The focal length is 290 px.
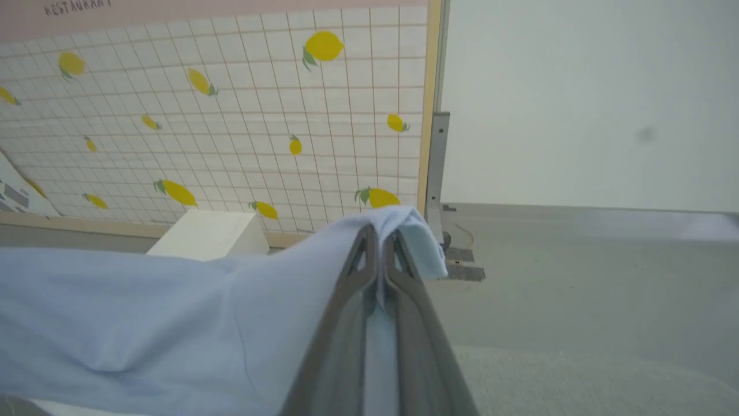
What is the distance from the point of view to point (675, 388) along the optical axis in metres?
0.249

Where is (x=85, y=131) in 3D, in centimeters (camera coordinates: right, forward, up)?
(-73.9, 70.6, 19.8)

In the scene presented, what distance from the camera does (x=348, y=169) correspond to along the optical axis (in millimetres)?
668

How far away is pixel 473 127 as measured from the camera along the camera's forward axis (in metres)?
0.741

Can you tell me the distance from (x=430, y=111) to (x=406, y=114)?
0.048 m

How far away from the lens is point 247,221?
784 mm

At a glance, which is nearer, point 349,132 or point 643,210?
point 349,132

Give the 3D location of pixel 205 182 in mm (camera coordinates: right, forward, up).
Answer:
(-444, 760, 67)

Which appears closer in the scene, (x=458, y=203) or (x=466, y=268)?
(x=466, y=268)

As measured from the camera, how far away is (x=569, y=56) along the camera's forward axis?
2.015ft

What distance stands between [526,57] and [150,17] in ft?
2.513

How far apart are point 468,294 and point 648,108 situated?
0.612 meters

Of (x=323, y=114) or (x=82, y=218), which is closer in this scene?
(x=323, y=114)

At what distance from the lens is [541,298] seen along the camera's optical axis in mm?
697

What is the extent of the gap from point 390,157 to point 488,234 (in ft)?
1.428

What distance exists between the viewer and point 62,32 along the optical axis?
0.547m

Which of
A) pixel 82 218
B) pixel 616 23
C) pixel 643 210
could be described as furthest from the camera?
pixel 82 218

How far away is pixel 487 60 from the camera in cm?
64.2

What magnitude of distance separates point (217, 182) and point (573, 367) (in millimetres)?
798

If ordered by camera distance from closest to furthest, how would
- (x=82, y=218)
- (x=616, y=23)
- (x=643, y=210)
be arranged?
(x=616, y=23) < (x=643, y=210) < (x=82, y=218)

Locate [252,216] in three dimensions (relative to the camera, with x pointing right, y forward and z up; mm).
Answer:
(-332, 797, -24)

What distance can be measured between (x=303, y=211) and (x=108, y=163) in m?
0.561

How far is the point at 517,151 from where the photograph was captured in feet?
2.507
